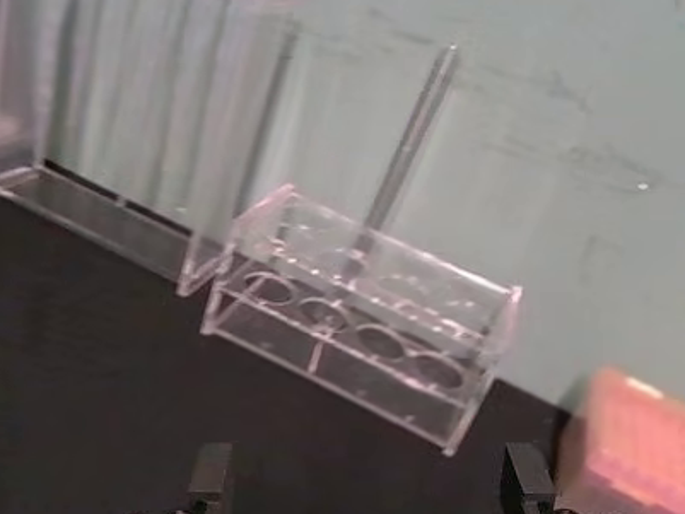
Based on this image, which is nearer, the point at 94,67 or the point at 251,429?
the point at 251,429

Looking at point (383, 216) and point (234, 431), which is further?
point (383, 216)

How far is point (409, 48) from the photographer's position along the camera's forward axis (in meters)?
0.38

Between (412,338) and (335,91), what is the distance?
16.2cm

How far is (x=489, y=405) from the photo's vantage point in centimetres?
41.1

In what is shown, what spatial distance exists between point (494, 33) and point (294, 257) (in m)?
0.19

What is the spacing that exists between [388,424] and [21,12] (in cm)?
31.7

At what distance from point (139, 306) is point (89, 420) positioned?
0.09 m

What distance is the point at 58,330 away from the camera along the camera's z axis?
1.135 ft

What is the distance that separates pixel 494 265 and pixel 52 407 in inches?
10.16

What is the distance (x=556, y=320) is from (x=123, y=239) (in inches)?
10.92

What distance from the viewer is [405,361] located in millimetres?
413

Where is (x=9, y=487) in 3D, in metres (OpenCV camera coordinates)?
(-0.131, 0.091, 0.263)

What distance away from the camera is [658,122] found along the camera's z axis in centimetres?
35.3

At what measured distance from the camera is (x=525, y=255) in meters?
0.40

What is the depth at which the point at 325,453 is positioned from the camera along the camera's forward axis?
334 mm

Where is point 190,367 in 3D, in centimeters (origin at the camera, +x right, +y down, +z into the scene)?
(-8.0, 5.9, 35.6)

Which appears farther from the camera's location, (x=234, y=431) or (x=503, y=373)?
(x=503, y=373)

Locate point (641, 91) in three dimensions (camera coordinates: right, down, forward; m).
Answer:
(0.156, -0.087, 0.350)

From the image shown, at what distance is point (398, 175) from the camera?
1.352 ft

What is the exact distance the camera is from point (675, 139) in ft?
1.16
